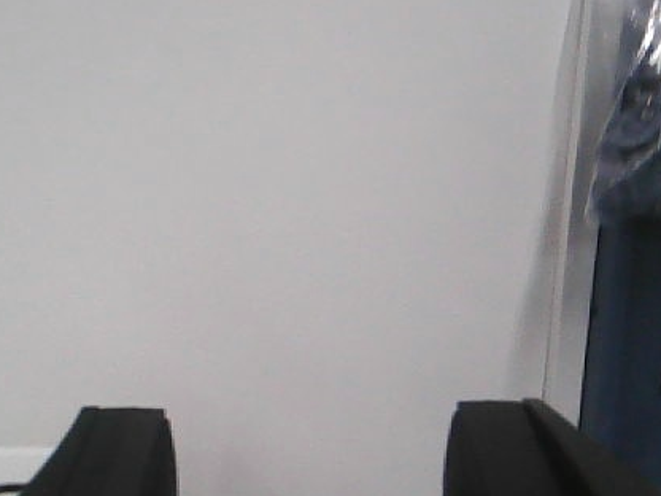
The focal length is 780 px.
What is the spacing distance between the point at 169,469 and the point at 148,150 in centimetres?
49.0

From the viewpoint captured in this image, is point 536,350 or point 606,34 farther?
point 536,350

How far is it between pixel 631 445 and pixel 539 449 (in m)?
0.569

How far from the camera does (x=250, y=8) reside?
56.1 cm

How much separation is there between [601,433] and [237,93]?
1.254ft

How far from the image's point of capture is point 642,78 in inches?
20.14

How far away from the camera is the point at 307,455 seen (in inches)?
25.00

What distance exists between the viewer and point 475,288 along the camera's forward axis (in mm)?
618

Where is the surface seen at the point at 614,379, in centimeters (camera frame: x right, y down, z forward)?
(21.6, 10.0, 60.5)

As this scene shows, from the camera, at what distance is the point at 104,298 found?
1.959 feet

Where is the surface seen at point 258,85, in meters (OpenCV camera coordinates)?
(-0.053, -0.120, 0.573)

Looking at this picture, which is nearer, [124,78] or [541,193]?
[124,78]

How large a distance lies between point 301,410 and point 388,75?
271mm

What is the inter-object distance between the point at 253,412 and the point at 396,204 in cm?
20.1

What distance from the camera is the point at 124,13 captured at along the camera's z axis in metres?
0.556

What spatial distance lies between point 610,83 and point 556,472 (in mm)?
521

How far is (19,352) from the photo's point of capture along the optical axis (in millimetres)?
600

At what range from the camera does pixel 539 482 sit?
0.097 m

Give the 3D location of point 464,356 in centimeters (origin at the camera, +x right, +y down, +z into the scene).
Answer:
(10.7, 8.7, 62.9)

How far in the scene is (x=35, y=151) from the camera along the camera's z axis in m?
0.571

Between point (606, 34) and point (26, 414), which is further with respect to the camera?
point (26, 414)
